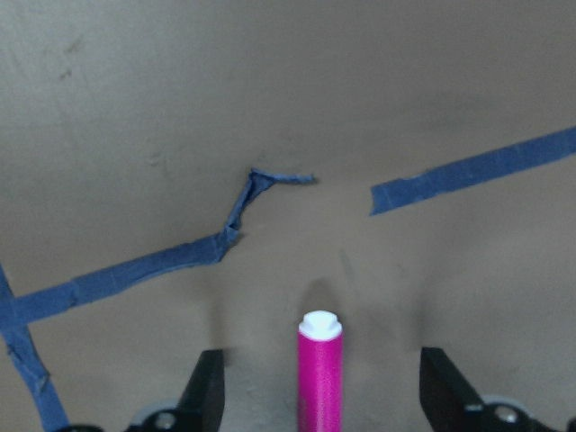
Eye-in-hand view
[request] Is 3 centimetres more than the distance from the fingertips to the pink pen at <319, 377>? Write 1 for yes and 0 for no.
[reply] 1
